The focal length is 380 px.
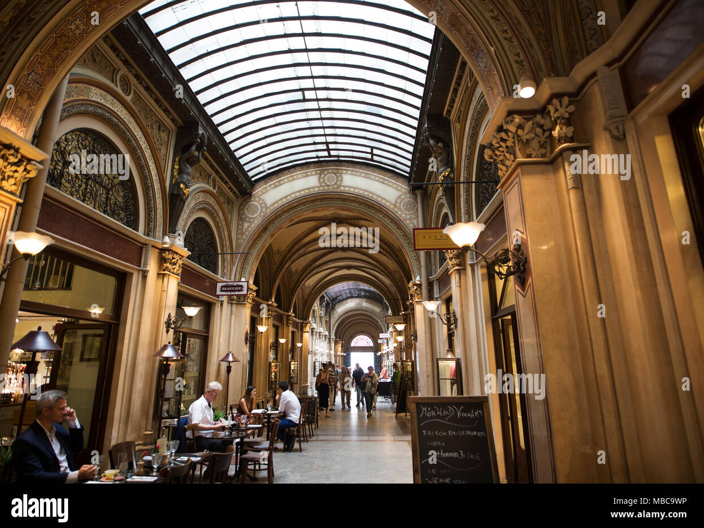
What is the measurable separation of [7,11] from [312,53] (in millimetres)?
5255

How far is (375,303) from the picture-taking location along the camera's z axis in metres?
35.6

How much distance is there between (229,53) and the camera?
771cm

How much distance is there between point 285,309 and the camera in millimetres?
18625

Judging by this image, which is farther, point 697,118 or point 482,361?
point 482,361

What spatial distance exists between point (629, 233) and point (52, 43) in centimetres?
622

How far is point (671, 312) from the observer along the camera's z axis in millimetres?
2633

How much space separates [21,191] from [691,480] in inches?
256

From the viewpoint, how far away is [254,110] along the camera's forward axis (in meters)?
9.45

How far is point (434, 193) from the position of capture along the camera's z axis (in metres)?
10.3

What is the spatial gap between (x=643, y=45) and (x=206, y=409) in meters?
6.59

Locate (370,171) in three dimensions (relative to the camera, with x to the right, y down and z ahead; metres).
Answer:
(0.58, -2.97, 12.33)

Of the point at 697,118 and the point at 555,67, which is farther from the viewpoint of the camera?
the point at 555,67

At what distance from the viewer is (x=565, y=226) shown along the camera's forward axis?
3.31 metres

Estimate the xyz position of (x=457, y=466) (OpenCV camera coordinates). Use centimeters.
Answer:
(91, 176, 330)

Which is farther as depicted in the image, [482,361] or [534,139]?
[482,361]

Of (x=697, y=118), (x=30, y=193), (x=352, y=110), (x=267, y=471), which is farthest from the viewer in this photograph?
(x=352, y=110)

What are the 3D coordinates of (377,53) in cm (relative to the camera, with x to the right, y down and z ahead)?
(53, -434, 789)

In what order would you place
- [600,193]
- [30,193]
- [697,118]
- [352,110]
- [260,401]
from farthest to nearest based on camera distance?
[260,401]
[352,110]
[30,193]
[600,193]
[697,118]

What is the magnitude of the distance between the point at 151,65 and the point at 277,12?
250 cm

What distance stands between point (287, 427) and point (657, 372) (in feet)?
22.5

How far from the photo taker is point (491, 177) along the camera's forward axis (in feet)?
20.3

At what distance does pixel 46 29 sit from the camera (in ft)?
13.9
